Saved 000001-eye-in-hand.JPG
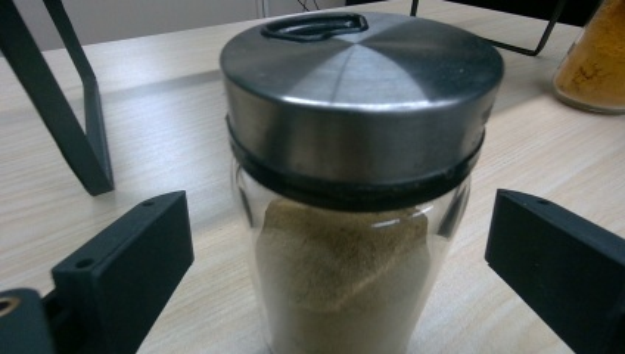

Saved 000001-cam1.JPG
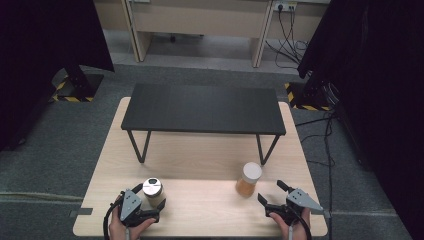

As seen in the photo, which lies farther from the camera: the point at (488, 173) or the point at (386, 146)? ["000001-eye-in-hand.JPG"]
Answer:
The point at (488, 173).
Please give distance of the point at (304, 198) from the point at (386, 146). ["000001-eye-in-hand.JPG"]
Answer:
0.02 m.
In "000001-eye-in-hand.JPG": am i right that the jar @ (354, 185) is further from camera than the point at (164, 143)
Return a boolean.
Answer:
False
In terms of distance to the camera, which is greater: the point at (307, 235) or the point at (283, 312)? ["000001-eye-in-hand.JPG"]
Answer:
The point at (283, 312).
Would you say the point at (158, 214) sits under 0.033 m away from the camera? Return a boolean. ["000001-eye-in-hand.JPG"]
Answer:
False
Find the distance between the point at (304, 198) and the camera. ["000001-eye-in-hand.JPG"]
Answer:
0.07 m.
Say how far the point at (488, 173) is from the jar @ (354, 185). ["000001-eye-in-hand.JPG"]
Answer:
0.19 m.
